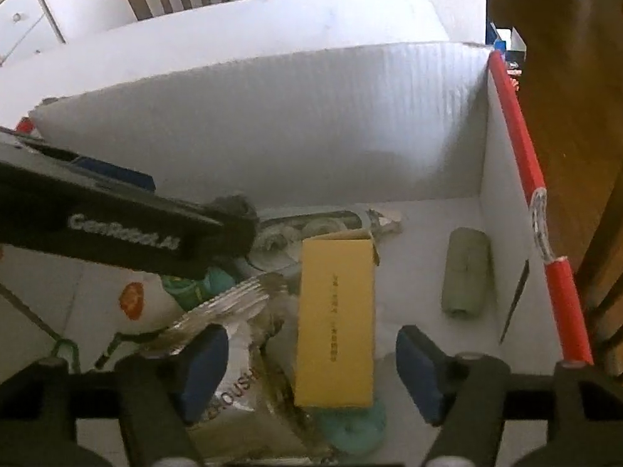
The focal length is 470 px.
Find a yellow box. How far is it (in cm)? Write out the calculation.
Position in the image: (336, 278)
Edge pixels: (298, 320), (373, 322)
Size in the image = sqrt((373 - 298)**2 + (322 - 320)**2) = 75 px
Physical size ~ 3.0 cm
Distance = focal length * physical size / size in the image = 470 * 3.0 / 75 = 18.8 cm
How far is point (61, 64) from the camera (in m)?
0.545
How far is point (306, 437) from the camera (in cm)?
20.0
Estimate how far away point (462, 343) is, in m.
0.226
